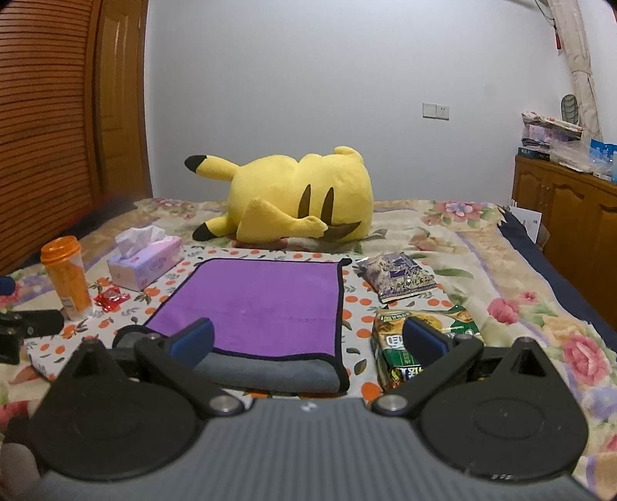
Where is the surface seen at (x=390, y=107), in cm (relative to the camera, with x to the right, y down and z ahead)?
(48.0, -87.2, 150.0)

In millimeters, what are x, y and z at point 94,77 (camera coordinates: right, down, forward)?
(-820, -671, 690)

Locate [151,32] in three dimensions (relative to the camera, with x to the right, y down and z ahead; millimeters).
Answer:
(-1205, -1679, 1419)

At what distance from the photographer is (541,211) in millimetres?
1196

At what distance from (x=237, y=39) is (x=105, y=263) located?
5.423ft

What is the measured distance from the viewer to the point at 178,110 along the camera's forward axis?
1.672 metres

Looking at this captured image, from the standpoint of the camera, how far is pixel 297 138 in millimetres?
1667

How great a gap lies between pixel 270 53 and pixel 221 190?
0.981 meters

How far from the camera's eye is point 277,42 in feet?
4.657

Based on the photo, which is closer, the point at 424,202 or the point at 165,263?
the point at 165,263

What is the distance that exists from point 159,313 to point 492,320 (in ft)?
1.769

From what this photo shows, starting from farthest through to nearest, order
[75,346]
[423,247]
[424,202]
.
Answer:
1. [424,202]
2. [423,247]
3. [75,346]

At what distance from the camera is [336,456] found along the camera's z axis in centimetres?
4.1

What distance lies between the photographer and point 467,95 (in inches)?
53.80

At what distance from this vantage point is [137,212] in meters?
0.908

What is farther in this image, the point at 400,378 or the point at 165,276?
the point at 165,276

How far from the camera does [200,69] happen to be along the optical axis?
153.6 centimetres

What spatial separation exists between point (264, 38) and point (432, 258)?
1.677m

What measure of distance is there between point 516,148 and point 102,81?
269.5 cm

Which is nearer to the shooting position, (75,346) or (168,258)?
(75,346)

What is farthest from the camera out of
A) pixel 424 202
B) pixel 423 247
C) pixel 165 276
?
pixel 424 202

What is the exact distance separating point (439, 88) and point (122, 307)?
184.0cm

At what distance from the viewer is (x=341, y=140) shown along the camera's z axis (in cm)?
163.2
